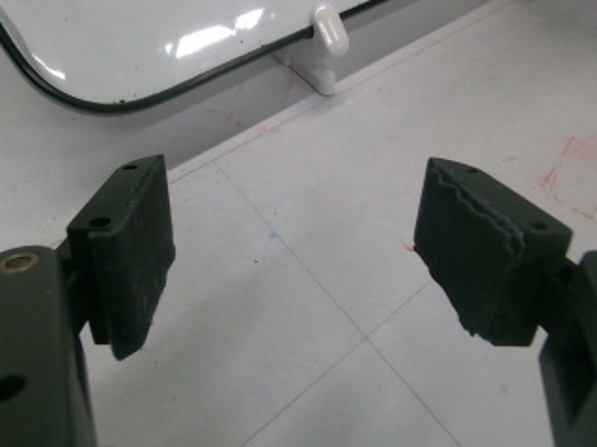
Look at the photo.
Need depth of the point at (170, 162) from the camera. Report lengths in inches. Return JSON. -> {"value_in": 6.4}
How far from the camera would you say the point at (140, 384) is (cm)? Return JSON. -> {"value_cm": 11.8}
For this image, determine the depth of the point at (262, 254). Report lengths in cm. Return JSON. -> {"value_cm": 14.8}
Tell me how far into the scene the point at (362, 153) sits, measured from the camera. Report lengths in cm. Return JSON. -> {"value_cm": 18.0}
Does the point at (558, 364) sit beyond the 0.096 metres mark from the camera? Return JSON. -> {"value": false}
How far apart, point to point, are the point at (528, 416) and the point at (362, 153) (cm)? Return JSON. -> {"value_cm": 11.3}
